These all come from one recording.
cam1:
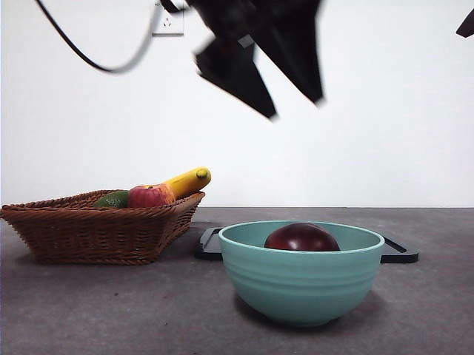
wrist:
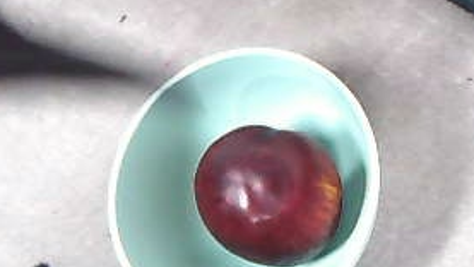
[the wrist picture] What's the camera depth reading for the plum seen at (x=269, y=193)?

31 centimeters

